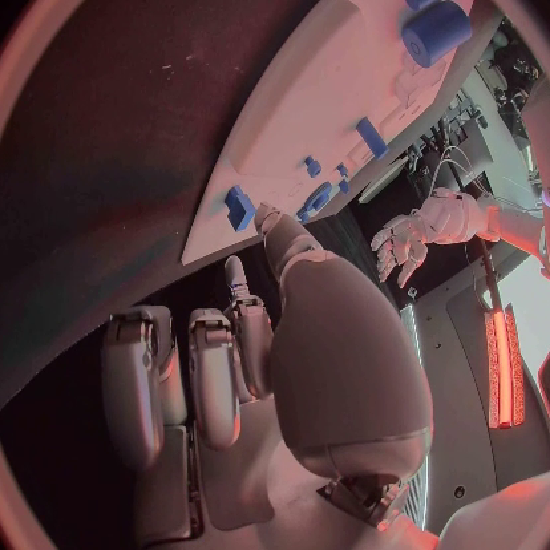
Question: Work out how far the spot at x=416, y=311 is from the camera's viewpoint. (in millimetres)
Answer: The spot at x=416, y=311 appears at a camera distance of 2387 millimetres.

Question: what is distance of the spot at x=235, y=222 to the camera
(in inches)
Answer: The spot at x=235, y=222 has a depth from the camera of 5.9 inches.

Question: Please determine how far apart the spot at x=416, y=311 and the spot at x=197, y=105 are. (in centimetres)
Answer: The 3D distance between the spot at x=416, y=311 and the spot at x=197, y=105 comes to 337.6 centimetres.

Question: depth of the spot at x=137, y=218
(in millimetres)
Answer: The camera sees the spot at x=137, y=218 at a depth of 97 millimetres.

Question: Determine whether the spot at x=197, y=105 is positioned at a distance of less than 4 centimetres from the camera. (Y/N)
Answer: N

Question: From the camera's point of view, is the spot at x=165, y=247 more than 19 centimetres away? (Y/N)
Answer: N

